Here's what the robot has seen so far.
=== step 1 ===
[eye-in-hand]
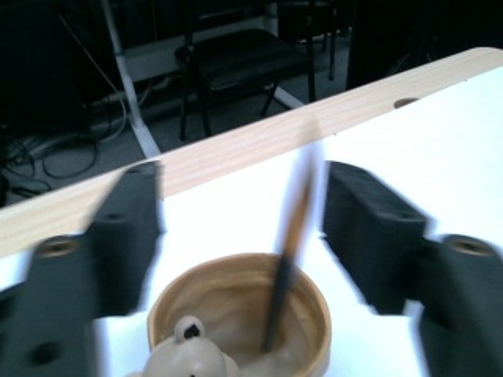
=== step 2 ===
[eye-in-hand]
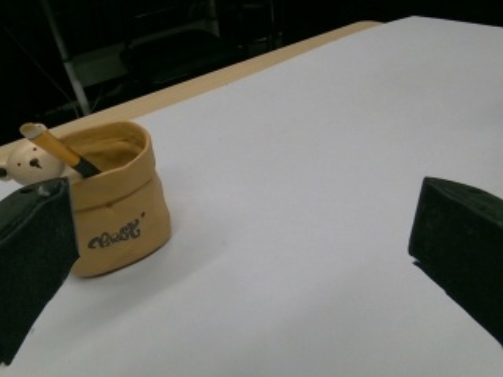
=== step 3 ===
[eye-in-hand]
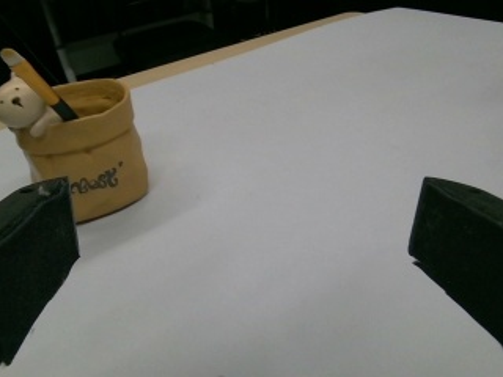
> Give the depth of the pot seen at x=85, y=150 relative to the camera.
0.202 metres
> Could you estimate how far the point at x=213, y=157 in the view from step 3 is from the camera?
0.292 metres
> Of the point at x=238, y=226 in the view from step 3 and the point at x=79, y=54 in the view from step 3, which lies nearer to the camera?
the point at x=238, y=226 in the view from step 3
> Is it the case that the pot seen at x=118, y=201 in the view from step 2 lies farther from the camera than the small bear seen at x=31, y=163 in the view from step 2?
yes
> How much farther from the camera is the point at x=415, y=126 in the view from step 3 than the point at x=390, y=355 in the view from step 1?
0.117 metres
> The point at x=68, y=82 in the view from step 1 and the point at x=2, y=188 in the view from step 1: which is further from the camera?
the point at x=68, y=82 in the view from step 1
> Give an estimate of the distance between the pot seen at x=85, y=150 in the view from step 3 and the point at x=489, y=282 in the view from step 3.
0.203 metres
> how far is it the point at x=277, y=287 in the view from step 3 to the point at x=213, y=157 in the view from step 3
0.137 metres
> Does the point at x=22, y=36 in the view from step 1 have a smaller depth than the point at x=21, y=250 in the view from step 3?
no
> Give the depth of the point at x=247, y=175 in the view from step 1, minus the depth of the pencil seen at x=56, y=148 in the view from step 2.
0.194 metres
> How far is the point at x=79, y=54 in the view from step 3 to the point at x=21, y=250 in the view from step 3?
1.679 metres
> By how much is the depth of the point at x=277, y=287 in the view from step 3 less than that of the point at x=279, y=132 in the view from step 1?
0.231 metres
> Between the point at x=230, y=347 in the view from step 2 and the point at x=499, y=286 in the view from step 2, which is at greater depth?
the point at x=230, y=347 in the view from step 2
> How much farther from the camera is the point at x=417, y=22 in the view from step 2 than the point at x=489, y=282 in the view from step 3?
0.518 metres
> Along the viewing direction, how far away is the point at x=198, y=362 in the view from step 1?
0.107 metres
